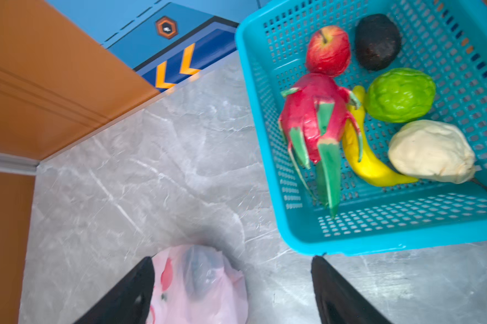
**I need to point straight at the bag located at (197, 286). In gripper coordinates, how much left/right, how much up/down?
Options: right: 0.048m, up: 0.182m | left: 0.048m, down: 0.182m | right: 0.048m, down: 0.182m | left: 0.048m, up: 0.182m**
left: 0.048m, down: 0.182m

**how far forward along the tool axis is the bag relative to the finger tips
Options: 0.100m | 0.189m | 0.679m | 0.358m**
0.100m

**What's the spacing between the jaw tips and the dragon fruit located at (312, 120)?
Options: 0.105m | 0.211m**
0.211m

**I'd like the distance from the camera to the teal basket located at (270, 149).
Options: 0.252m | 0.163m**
0.252m

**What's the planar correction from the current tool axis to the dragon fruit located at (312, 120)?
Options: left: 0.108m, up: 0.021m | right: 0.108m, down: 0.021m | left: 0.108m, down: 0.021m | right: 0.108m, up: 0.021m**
right: 0.108m, up: 0.021m

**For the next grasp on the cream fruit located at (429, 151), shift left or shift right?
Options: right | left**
right

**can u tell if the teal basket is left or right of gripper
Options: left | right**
right

